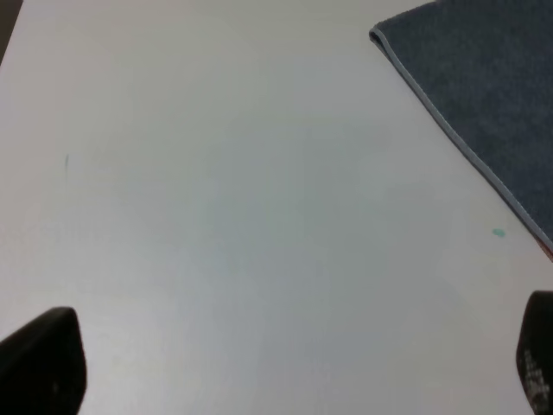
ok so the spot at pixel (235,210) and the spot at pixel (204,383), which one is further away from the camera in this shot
the spot at pixel (235,210)
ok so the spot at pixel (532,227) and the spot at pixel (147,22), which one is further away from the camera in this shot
the spot at pixel (147,22)
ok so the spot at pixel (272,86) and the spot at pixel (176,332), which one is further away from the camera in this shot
the spot at pixel (272,86)
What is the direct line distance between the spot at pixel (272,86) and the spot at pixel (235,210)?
around 14.0 cm
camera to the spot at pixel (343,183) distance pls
around 43.6 cm
